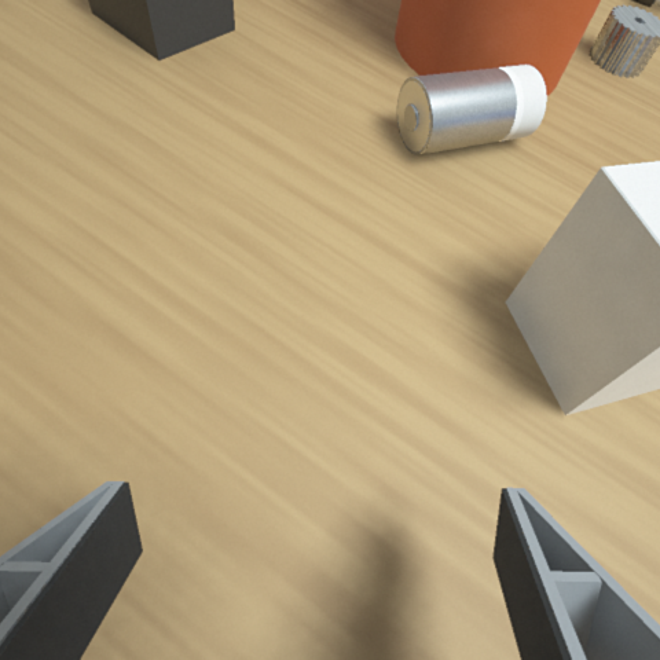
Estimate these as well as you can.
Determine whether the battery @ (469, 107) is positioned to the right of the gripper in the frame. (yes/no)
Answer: Yes
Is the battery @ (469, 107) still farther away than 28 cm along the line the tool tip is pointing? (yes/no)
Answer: No
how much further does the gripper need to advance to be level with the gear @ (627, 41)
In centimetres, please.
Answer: 19.7 cm
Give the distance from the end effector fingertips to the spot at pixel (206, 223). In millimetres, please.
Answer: 102 mm
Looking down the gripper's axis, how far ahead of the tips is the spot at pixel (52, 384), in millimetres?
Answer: 36 mm
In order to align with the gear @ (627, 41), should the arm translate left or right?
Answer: Right
